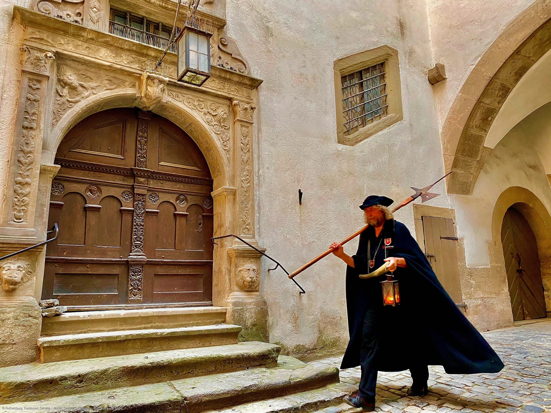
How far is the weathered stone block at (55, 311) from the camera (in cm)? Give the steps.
Opposite edges: (41, 313), (67, 309)
Real size: about 22.0 cm
Size in pixels = sqrt((67 - 41)^2 + (313 - 309)^2) = 26 px
Focal length: about 400 px
Distance from the camera = focal length * real size / size in pixels = 400 * 22.0 / 26 = 338.5 cm
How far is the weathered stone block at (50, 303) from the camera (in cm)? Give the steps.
Opposite edges: (39, 304), (59, 302)
Real size: about 17.4 cm
Size in pixels = sqrt((59 - 39)^2 + (304 - 302)^2) = 20 px
Distance from the camera = focal length * real size / size in pixels = 400 * 17.4 / 20 = 348.0 cm
